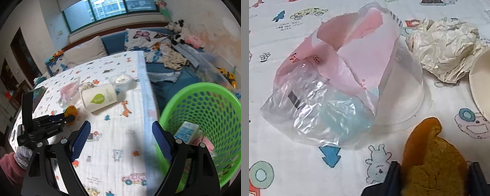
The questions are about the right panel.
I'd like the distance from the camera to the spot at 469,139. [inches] Roughly 5.6in.
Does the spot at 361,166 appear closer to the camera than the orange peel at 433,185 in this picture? No.
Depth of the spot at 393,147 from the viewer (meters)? Roughly 0.144m.
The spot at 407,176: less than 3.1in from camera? No.
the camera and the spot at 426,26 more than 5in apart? Yes.
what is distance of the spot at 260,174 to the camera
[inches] Roughly 5.5in.
